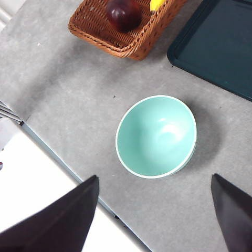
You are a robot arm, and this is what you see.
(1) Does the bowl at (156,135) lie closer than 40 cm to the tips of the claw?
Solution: yes
